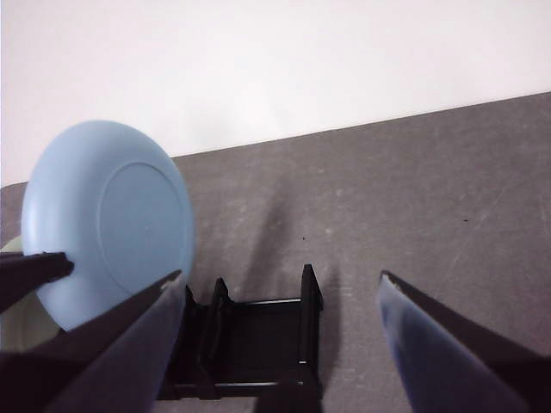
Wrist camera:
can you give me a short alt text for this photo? a light blue plate standing upright by a black rack on a dark surface, with blurry gripper fingers in front.
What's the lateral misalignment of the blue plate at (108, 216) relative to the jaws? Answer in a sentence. The horizontal offset in the image from the tool tip to the blue plate at (108, 216) is 5.2 inches to the left.
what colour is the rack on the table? the rack is black.
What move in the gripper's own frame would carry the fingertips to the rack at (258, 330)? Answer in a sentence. The arm brings its fingertips to the rack at (258, 330) by translating the gripper 1.1 inches to the left, 9.7 inches down and 10.9 inches forward.
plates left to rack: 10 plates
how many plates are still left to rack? 10 plates
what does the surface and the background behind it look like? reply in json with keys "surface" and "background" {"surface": "dark greyish brown and flat", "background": "plain and pale"}
